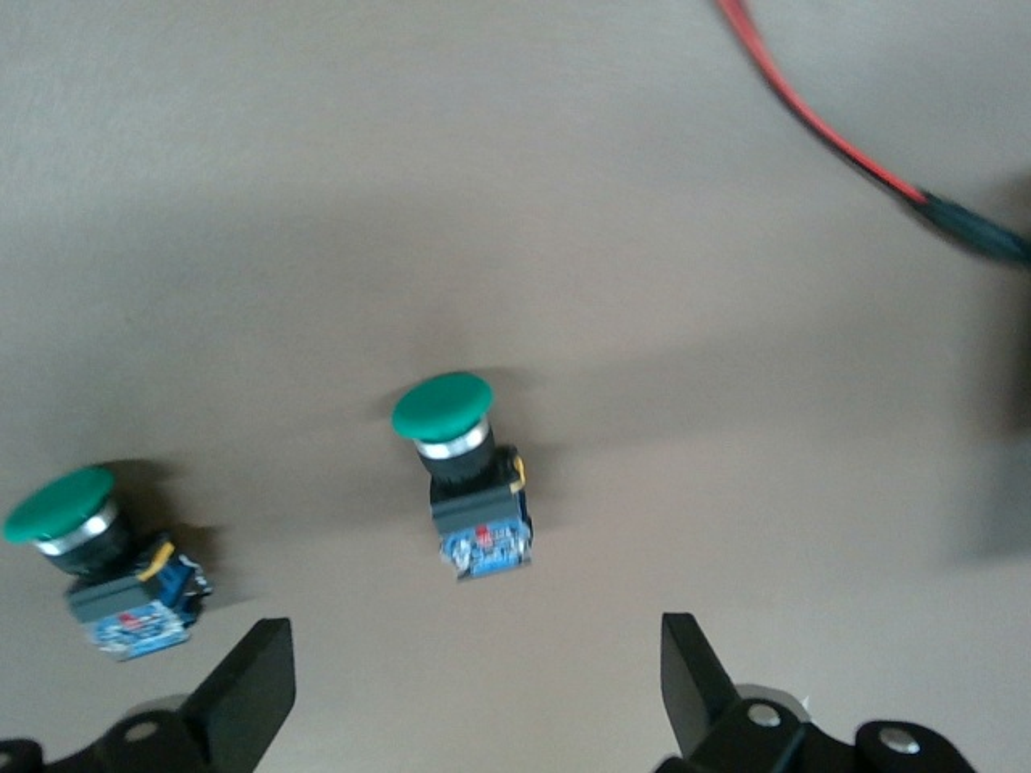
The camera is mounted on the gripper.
(1) how wide the green-capped button at x=445, y=406 is? Use a full sentence.
Solution: The real width of the green-capped button at x=445, y=406 is roughly 1.5 in.
(2) Find the depth of the green-capped button at x=445, y=406. Use a full sentence.
Solution: Measured from the camera, the green-capped button at x=445, y=406 is 9.0 in away.
